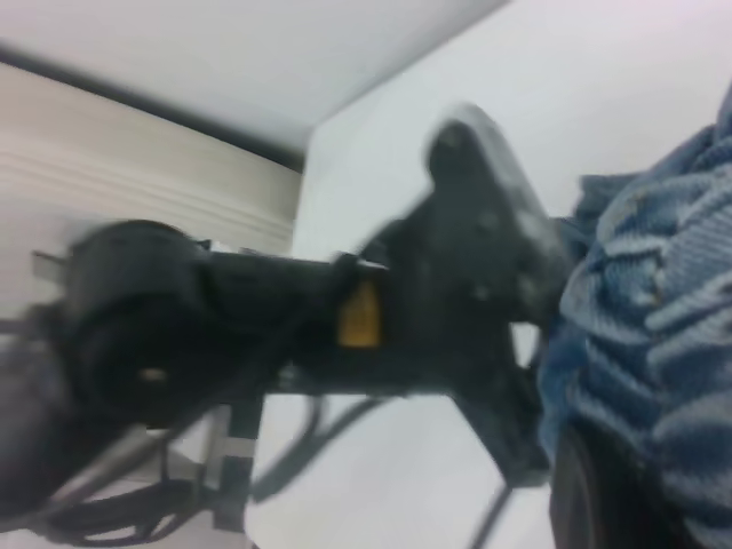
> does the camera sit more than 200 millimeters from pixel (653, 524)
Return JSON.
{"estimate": false}
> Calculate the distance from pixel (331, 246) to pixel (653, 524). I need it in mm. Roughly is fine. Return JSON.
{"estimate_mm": 803}
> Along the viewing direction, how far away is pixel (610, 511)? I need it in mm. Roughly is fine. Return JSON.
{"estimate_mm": 92}
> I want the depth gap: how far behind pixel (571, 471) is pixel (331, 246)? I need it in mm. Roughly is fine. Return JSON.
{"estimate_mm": 773}
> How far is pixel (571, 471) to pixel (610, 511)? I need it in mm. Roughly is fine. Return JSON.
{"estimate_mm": 20}
